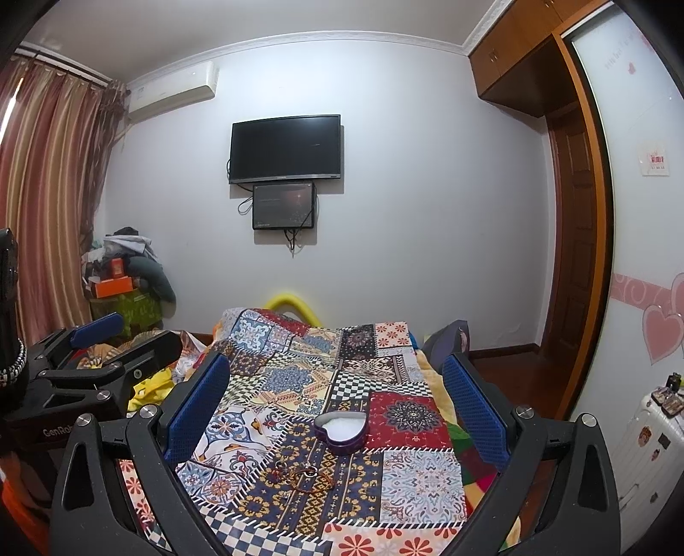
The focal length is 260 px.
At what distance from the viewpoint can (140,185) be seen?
1.60 m

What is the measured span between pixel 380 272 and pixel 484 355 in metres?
1.11

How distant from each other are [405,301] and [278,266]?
868 mm

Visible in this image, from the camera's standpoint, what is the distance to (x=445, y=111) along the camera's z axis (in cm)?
145.7

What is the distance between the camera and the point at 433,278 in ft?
5.53

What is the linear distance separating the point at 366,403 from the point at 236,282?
4.702 ft

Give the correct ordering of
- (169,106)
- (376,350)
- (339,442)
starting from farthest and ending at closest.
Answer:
(169,106) → (376,350) → (339,442)

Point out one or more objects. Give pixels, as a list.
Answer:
- white suitcase (641, 441)

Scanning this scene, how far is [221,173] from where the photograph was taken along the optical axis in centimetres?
158.7

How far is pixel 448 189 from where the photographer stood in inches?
61.74

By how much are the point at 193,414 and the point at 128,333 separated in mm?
1771

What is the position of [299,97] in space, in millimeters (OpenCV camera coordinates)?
(-229, -1263, 1474)

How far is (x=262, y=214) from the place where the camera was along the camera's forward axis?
1561 mm

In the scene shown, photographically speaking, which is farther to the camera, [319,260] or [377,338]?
[319,260]

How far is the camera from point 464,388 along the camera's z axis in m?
0.09

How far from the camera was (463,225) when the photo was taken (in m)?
1.61

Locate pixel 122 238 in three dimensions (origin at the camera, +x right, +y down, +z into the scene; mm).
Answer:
(-1480, -308, 1402)

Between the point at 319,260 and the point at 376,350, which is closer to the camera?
the point at 376,350
